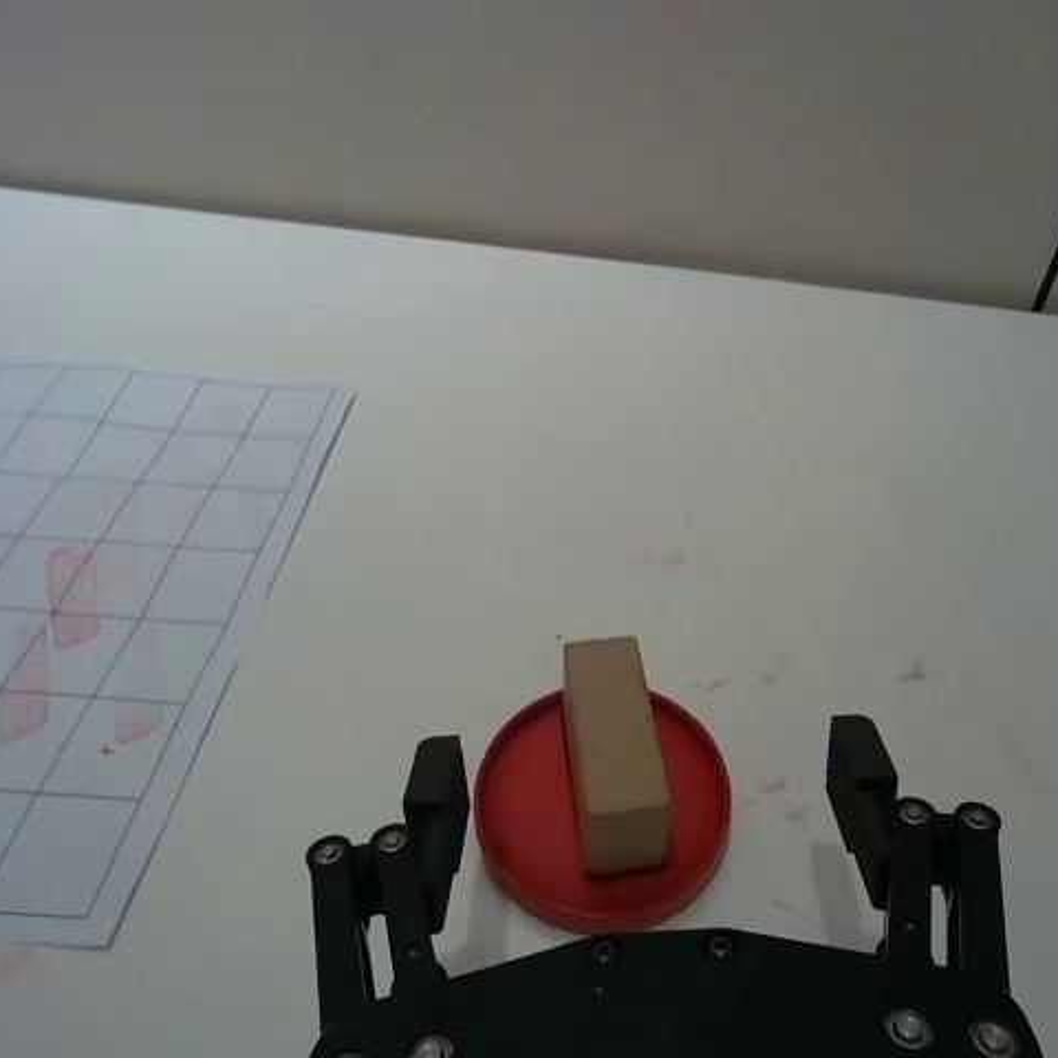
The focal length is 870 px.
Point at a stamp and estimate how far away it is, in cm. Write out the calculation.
Pixel: (609, 746)
Opposite edges: (602, 640), (631, 872)
Size in the image = √((631 - 602)² + (872 - 640)²) = 234 px
Real size ≈ 6.2 cm
Distance = focal length · real size / size in the image = 870 · 6.2 / 234 = 23.1 cm
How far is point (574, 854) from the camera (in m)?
0.238
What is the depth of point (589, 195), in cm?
39.8
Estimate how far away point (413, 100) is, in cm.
37.7
